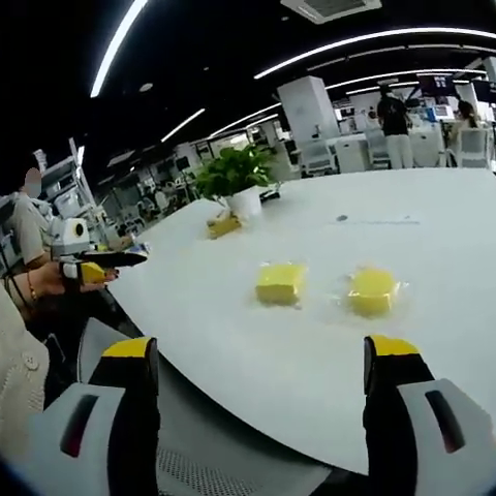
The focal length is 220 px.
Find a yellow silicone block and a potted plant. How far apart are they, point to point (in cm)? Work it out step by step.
Yellow silicone block: pixel (280, 279), depth: about 43.0 cm
Potted plant: pixel (231, 176), depth: about 78.5 cm
Difference in the image plane: about 35.8 cm
Depth difference = 78.5 - 43.0 = 35.5 cm
Straight-line distance = sqrt(difference in the image plane^2 + depth difference^2) = sqrt(35.8^2 + 35.5^2) = 50.4 cm
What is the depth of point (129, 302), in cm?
65.7
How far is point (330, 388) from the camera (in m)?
0.235
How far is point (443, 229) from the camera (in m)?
0.403
